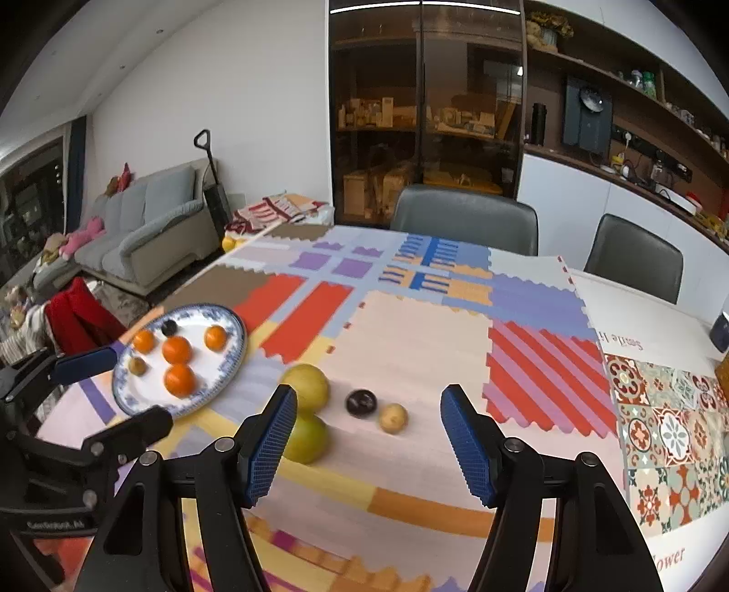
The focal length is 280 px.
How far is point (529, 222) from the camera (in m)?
0.573
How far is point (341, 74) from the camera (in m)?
0.936
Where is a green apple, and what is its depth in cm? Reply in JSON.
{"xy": [307, 439], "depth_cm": 20.4}
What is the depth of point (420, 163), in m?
1.046
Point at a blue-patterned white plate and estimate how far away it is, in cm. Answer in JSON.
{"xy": [228, 360], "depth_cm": 30.5}
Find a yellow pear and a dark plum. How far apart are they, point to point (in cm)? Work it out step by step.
Yellow pear: at (307, 387), depth ≈ 24.3 cm
Dark plum: at (361, 403), depth ≈ 25.0 cm
Offset in the image plane ≈ 5.1 cm
Depth offset = 25.0 - 24.3 = 0.7 cm
Total distance = √(offset in the image plane² + depth offset²) = √(5.1² + 0.7²) = 5.1 cm
